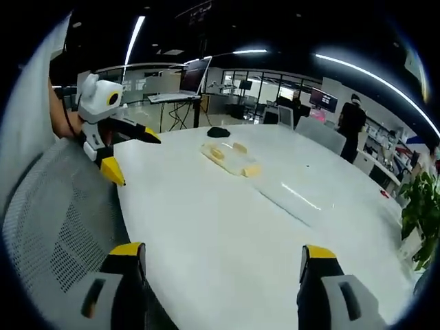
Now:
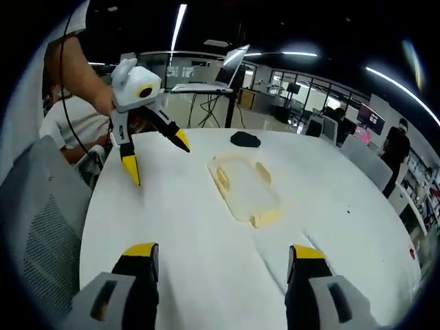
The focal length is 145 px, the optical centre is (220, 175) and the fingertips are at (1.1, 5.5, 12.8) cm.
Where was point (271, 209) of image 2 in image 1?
[252, 166]
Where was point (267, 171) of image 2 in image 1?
[243, 146]
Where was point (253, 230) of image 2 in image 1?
[245, 179]
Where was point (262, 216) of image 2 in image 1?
[249, 169]
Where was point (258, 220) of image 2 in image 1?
[247, 171]
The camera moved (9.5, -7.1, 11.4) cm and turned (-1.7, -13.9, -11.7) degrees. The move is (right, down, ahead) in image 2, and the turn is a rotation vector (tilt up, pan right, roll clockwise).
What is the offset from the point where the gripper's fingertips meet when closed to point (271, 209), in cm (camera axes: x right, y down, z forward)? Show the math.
Same point in image 1: (252, 166)
Lens distortion: too large to triangulate
Estimated depth ≈ 25.9 cm
Right of the camera ≈ 9.6 cm
Down from the camera ≈ 6.5 cm
From the fingertips = (right, down, depth) - fingertips = (9.6, 6.5, 25.9) - (1.1, 5.5, 12.8) = (8.5, 1.0, 13.1) cm
If I closed now, would that point be between the fingertips? no
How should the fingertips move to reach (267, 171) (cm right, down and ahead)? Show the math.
Same point in image 1: (243, 146)
Lens distortion: too large to triangulate
Estimated depth ≈ 30.0 cm
Right of the camera ≈ 9.9 cm
Down from the camera ≈ -0.8 cm
From the fingertips = (right, down, depth) - fingertips = (9.9, -0.8, 30.0) - (1.1, 5.5, 12.8) = (8.8, -6.3, 17.2) cm
If I closed now, would that point be between the fingertips? no
